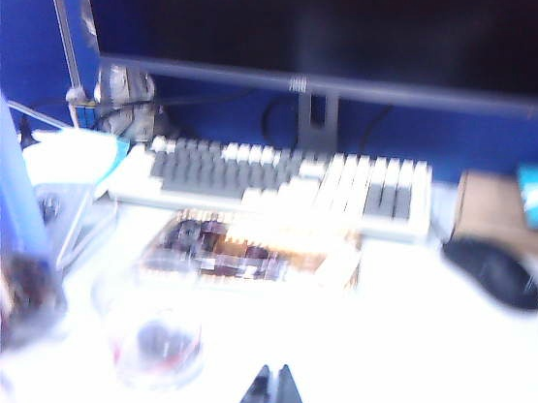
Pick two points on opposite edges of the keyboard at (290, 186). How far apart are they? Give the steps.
Real size ~ 45.8 cm
Endpoints: (118, 166), (429, 203)
Size in the image = sqrt((429 - 118)**2 + (203 - 166)**2) = 313 px
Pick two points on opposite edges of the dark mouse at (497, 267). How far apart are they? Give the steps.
Real size ~ 4.5 cm
Endpoints: (483, 286), (509, 254)
Size in the image = sqrt((509 - 483)**2 + (286 - 254)**2) = 41 px
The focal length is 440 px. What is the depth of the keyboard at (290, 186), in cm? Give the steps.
Depth = focal length * real size / size in the image = 440 * 45.8 / 313 = 64.4 cm
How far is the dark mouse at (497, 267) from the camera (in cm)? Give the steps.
Depth = focal length * real size / size in the image = 440 * 4.5 / 41 = 48.3 cm
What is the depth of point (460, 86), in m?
0.530
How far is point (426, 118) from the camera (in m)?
0.668
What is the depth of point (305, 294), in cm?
46.8
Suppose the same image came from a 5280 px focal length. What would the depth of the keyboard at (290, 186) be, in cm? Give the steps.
Depth = focal length * real size / size in the image = 5280 * 45.8 / 313 = 772.6 cm
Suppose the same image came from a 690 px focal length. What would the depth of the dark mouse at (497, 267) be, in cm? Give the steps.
Depth = focal length * real size / size in the image = 690 * 4.5 / 41 = 75.7 cm
